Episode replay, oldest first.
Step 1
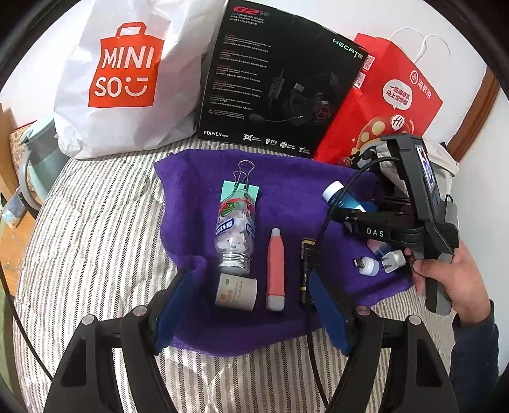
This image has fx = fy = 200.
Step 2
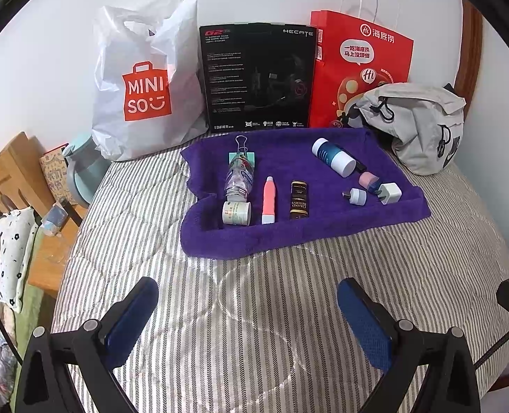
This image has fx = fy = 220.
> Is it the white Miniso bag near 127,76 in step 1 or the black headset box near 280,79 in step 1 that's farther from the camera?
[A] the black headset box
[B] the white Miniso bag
A
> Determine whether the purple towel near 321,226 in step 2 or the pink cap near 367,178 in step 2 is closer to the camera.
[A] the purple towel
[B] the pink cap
A
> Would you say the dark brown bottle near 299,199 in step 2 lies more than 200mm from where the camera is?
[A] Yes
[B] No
A
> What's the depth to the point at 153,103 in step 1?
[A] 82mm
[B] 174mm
B
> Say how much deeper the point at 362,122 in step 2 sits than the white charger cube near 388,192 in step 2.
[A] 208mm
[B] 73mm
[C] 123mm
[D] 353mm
C
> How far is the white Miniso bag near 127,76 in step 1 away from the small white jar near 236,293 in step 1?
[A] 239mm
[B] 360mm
A
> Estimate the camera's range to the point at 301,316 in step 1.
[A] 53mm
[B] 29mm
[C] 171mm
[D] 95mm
C
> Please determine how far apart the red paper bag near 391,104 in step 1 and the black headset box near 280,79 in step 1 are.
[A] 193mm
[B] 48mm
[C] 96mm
A
